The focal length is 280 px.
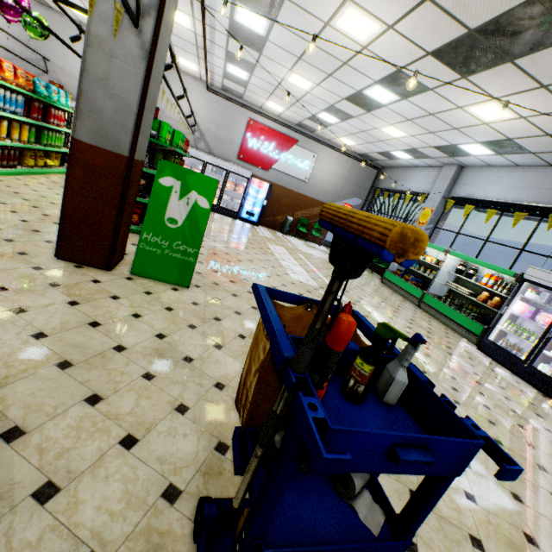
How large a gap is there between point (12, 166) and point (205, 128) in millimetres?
7665

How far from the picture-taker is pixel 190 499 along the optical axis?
1618 millimetres

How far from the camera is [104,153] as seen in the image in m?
3.37

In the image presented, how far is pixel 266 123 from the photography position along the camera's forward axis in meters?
12.8

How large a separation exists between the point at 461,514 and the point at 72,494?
275 centimetres

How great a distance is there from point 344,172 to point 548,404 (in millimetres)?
12181

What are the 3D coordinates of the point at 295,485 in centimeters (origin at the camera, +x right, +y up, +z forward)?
(9, -94, 124)

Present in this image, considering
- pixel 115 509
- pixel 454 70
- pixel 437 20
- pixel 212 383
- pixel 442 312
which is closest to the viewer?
pixel 115 509

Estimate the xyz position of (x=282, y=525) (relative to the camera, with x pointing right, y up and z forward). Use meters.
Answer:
(0.02, -0.96, 1.06)

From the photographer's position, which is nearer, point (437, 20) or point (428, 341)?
point (437, 20)

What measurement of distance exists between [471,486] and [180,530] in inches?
101

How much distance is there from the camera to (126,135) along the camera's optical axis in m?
3.35

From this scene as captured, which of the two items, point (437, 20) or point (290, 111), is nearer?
point (437, 20)

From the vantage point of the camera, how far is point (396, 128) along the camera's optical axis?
29.4 feet

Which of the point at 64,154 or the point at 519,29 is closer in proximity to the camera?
the point at 519,29

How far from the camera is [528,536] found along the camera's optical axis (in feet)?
7.30

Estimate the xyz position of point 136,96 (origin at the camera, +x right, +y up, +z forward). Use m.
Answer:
(-1.63, 2.11, 3.24)

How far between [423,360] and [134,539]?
16.0ft

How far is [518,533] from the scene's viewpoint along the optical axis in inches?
87.3

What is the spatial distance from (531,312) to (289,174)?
1088 centimetres

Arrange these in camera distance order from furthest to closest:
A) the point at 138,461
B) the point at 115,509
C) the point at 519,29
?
the point at 519,29, the point at 138,461, the point at 115,509

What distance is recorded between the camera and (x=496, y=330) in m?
6.84

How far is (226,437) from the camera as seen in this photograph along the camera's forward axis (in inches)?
82.0
